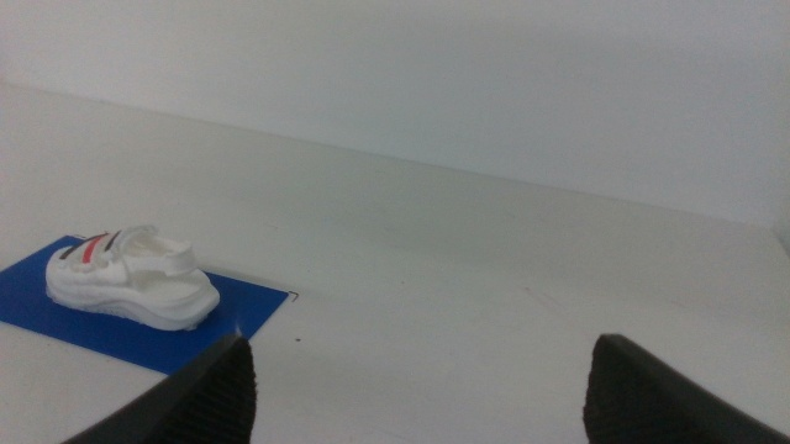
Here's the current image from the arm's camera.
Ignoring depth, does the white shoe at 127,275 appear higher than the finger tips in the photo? yes
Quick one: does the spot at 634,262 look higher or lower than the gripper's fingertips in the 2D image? higher
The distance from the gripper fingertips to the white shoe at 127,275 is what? 295 millimetres
